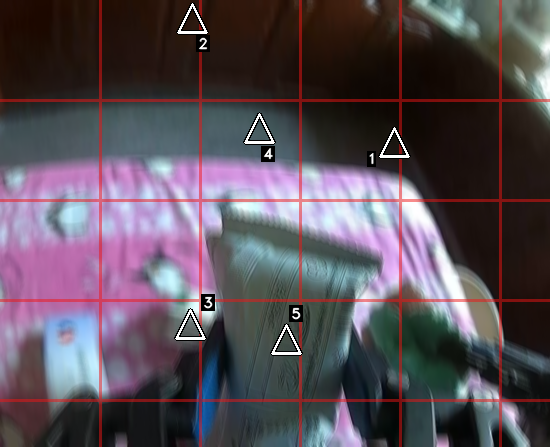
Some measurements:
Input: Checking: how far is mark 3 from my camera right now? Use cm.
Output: 19.7 centimetres
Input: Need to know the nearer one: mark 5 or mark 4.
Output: Mark 5
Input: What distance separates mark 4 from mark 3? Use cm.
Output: 113.5 centimetres
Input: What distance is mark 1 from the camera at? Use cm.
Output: 155.2 centimetres
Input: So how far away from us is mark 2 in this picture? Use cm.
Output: 84.5 centimetres
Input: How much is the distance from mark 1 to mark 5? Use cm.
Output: 169.0 centimetres
